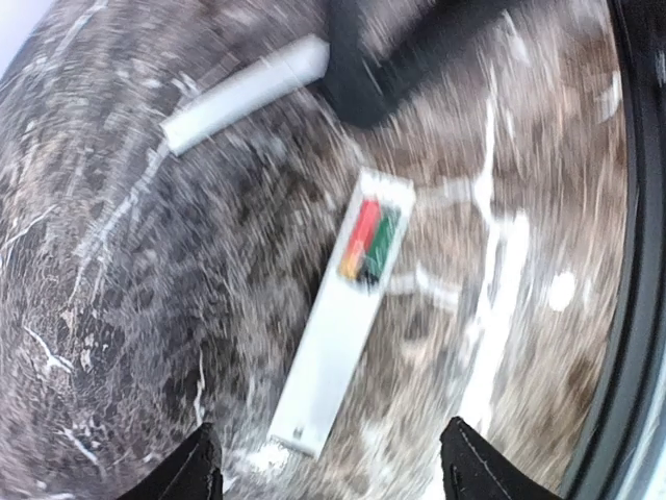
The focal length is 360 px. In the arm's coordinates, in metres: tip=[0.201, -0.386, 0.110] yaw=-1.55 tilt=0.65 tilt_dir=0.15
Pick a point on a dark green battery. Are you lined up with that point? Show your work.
Dark green battery: pixel (378, 254)
Spot straight below the gripper: (347, 395)
Error right in the picture ≈ 0.017 m
Error up in the picture ≈ 0.070 m
Picture right, in the arm's axes = (cos(yaw), sin(yaw)) = (cos(-1.55), sin(-1.55)) = (0.021, -1.000)
Picture up, in the arm's axes = (-sin(yaw), cos(yaw)) = (1.000, 0.021)
Move = error right × picture right + error up × picture up = 0.017 × (0.021, -1.000) + 0.070 × (1.000, 0.021) = (0.070, -0.016) m
Target = tip + move = (0.201, -0.386) + (0.070, -0.016) = (0.271, -0.402) m
Length of the move = √(0.070² + (-0.016)²) = 0.072 m
Lined up (within 0.02 m)? 0.072 ≥ 0.02, so no
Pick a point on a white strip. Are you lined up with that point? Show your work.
White strip: pixel (297, 65)
Spot straight below the gripper: (347, 395)
Error right in the picture ≈ -0.031 m
Error up in the picture ≈ 0.217 m
Picture right, in the arm's axes = (cos(yaw), sin(yaw)) = (cos(-1.55), sin(-1.55)) = (0.021, -1.000)
Picture up, in the arm's axes = (-sin(yaw), cos(yaw)) = (1.000, 0.021)
Move = error right × picture right + error up × picture up = -0.031 × (0.021, -1.000) + 0.217 × (1.000, 0.021) = (0.216, 0.036) m
Target = tip + move = (0.201, -0.386) + (0.216, 0.036) = (0.417, -0.350) m
Length of the move = √(0.216² + 0.036²) = 0.219 m
Lined up (within 0.02 m)? 0.219 ≥ 0.02, so no
